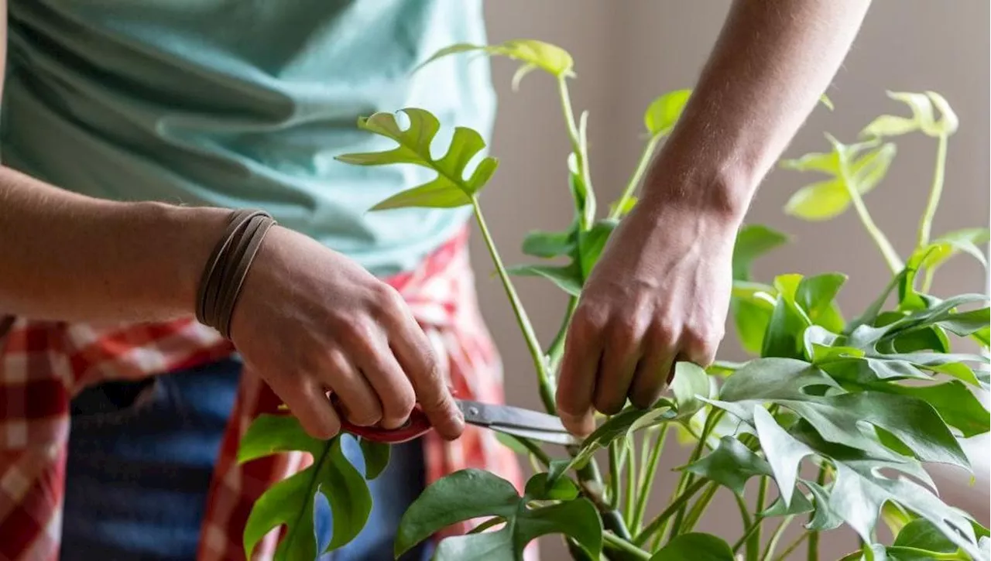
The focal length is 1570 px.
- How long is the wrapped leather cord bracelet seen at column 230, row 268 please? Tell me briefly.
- 2.6 inches or so.
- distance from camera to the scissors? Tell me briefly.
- Around 34.5 inches.
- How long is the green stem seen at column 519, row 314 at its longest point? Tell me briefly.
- Maybe 5.2 inches.
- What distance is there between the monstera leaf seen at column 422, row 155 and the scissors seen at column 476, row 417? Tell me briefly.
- About 6.0 inches, straight-line.
